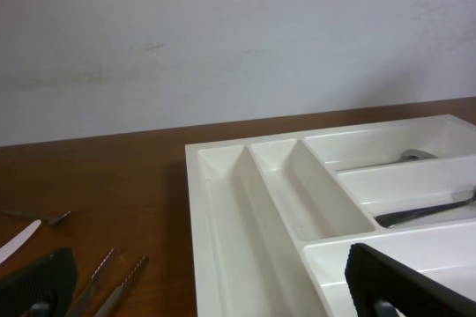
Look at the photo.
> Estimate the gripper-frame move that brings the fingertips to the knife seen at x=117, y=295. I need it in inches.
Approximately 3.6in to the left, 6.6in down and 4.7in forward.
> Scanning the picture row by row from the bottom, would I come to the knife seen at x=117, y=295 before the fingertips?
Yep.
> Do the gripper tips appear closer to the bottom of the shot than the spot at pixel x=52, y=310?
Nope.
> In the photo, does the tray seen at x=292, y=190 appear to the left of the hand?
Nope.
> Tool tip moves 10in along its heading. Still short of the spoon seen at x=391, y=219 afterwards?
Nope.
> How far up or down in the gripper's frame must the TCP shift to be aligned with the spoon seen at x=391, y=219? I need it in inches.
The up/down move of the end effector in its own frame that lines it up with the spoon seen at x=391, y=219 is 5.5in down.
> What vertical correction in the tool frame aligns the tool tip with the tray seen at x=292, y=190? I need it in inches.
The gripper's vertical error to the tray seen at x=292, y=190, expressed in its own frame, is 5.7in down.
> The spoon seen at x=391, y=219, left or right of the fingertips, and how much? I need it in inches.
Roughly 8.4in to the right.
